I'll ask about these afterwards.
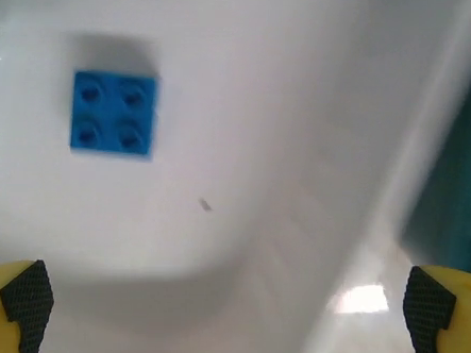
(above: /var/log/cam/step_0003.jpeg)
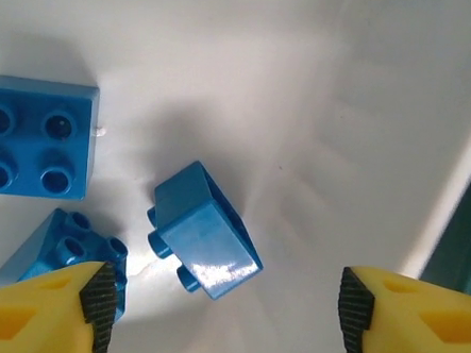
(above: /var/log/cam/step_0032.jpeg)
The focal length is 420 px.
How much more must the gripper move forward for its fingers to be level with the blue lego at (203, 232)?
2.9 centimetres
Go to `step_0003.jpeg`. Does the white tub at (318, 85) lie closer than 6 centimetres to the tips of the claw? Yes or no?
No
